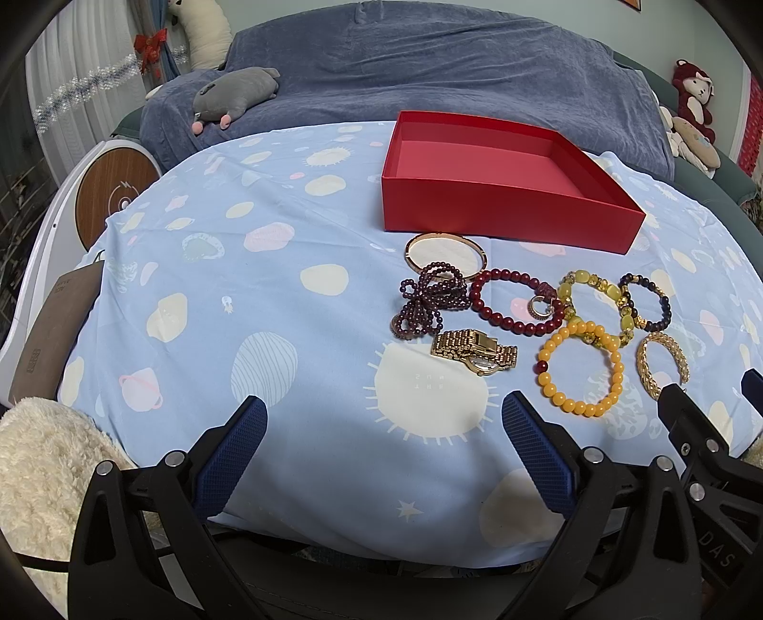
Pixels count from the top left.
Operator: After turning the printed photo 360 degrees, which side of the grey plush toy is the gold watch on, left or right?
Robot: Right
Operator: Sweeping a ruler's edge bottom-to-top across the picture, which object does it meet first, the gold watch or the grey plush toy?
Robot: The gold watch
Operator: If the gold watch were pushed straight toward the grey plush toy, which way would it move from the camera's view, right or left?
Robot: Left
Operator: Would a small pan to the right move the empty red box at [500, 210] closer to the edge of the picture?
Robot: No
